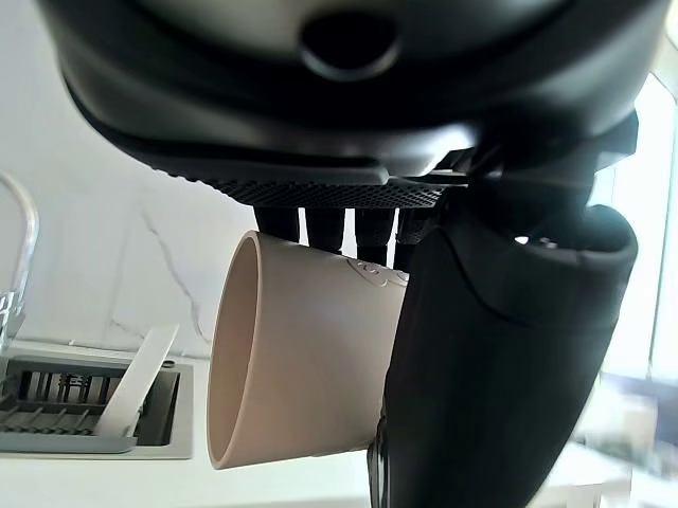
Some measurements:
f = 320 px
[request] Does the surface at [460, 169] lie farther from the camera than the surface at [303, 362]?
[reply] No.
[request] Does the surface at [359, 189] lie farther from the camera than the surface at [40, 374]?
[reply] No.
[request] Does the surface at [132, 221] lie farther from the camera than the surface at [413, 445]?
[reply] Yes.
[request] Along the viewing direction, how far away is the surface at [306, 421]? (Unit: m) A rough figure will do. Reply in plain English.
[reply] Along the camera's viewing axis, the surface at [306, 421] is 0.10 m out.
